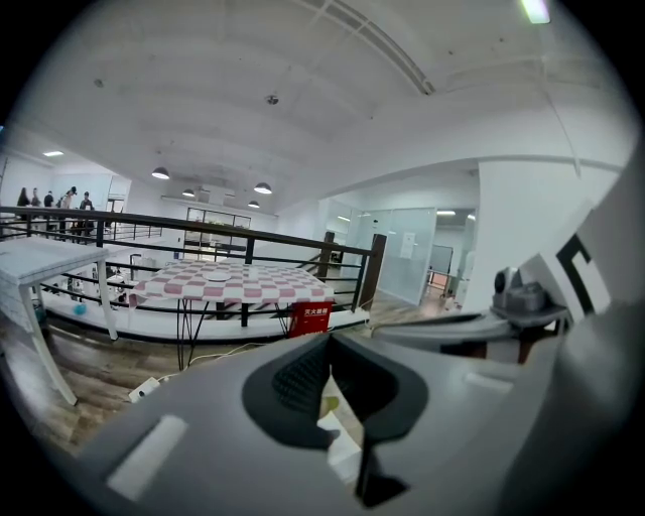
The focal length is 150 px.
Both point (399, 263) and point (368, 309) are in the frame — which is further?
point (399, 263)

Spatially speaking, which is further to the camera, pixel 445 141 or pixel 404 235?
pixel 404 235

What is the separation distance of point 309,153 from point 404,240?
3431 mm

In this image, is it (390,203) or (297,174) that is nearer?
(390,203)

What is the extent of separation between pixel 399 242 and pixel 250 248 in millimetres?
3496

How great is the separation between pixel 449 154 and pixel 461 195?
1.770 metres

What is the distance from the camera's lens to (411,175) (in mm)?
1756

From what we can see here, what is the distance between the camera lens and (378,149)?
2.012m

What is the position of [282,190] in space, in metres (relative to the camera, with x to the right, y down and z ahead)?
(-1.543, -2.384, 5.054)

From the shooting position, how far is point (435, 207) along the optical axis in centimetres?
280.6

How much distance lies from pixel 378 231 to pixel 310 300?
387.5 cm

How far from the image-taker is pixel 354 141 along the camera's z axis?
250.2 cm

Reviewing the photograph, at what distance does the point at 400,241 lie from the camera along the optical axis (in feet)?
11.796

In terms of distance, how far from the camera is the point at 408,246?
134.04 inches

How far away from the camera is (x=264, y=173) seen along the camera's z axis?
458.7cm

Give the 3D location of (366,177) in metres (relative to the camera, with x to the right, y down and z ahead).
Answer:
(0.649, -1.282, 2.229)

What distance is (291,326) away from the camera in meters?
1.315

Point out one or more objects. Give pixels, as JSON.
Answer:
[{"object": "white chair", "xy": [346, 448]}]
